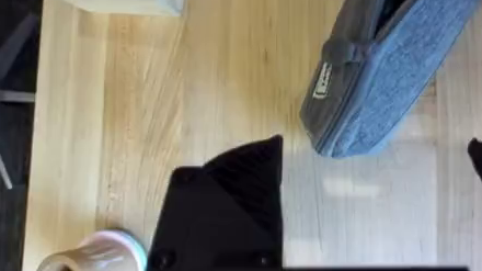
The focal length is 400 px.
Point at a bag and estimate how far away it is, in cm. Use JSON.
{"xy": [409, 27], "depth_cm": 25.3}
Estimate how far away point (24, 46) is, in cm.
166.6
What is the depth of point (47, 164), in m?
0.432
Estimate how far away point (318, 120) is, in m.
0.295
